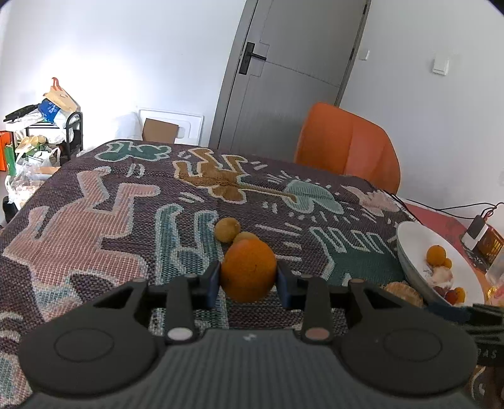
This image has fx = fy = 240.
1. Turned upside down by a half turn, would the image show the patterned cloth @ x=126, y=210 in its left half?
no
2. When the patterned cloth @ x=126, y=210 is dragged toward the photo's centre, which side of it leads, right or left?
right
